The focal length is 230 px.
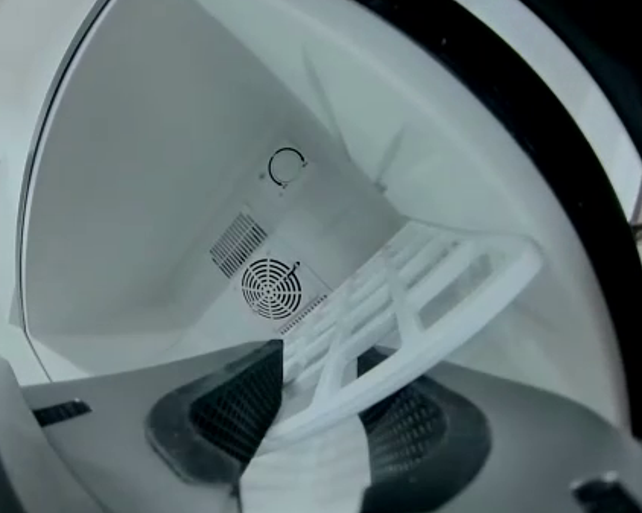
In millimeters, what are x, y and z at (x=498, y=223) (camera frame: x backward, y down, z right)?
(-67, -10, 60)

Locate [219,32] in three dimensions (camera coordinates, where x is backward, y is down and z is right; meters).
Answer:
(-0.088, -0.125, -0.057)

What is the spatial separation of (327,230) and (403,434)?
206mm

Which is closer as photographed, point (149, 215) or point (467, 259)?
point (467, 259)

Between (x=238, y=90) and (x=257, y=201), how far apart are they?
136 millimetres

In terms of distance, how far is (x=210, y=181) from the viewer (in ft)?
0.74

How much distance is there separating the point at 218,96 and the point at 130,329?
31.3cm

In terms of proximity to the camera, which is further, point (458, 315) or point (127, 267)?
point (127, 267)

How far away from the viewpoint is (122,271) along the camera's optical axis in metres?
0.21

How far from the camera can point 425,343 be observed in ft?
0.23

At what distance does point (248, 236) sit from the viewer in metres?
0.28

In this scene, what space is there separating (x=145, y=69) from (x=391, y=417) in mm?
214

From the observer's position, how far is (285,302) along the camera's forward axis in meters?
0.28

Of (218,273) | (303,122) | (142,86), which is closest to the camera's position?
(142,86)

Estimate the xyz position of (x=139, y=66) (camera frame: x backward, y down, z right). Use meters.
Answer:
(-0.080, -0.101, -0.100)

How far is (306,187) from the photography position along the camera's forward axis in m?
0.25

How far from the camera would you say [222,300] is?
0.31 metres

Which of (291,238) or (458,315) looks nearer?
(458,315)

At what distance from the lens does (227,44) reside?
0.10 m

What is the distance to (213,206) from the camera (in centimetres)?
26.6

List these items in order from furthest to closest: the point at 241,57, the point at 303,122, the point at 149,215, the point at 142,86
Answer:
the point at 303,122 → the point at 149,215 → the point at 241,57 → the point at 142,86

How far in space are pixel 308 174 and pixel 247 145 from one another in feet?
0.24

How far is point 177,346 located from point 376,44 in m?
0.40
